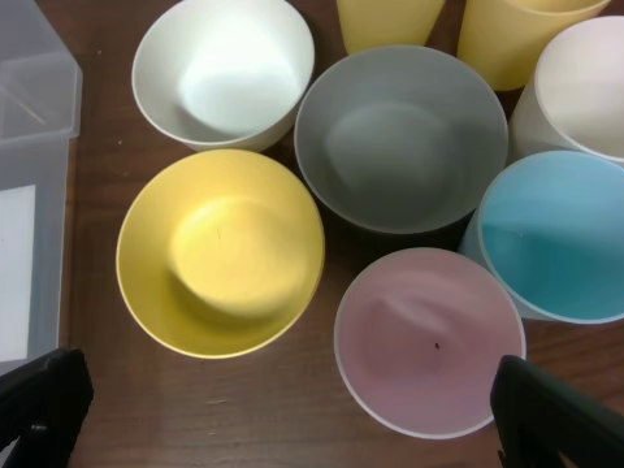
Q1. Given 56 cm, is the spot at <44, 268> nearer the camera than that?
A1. yep

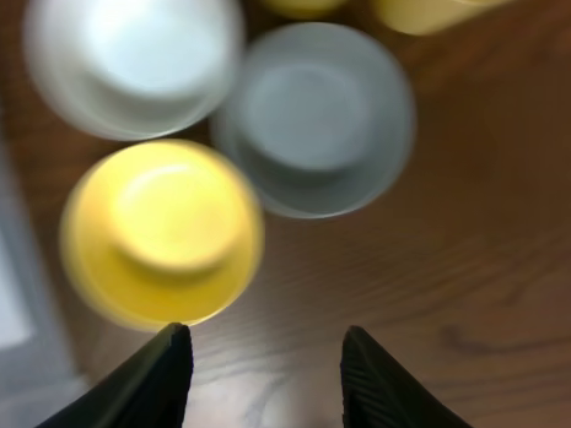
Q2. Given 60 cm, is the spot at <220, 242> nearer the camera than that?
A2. yep

